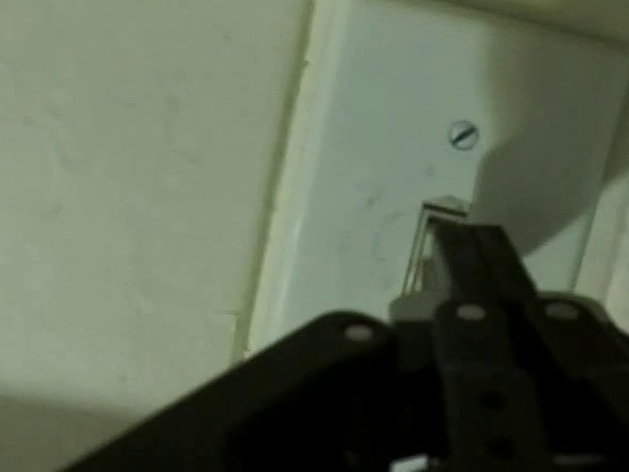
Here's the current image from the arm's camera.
camera to the cream-yellow wall at (x=89, y=123) distance pls
Answer: Approximately 18.5 cm.
Which of the two, the switch at (x=383, y=111) or point (x=510, y=296), is further from the camera?
Answer: The switch at (x=383, y=111).
How far away does point (x=426, y=23) sit from the point where this was shot?
Answer: Approximately 17.9 cm.
the depth at point (x=35, y=392)?
Answer: Approximately 19.6 cm.
depth from camera for point (x=13, y=49)
Answer: Approximately 18.2 cm.
Can you measure the switch at (x=383, y=111) to the cream-yellow wall at (x=89, y=123)?
Answer: Approximately 6.9 cm.
What's the depth of point (x=204, y=222) in this frame?
Answer: Approximately 19.0 cm.
how far apart point (x=213, y=255) and point (x=344, y=153)
Answer: Approximately 4.0 cm.
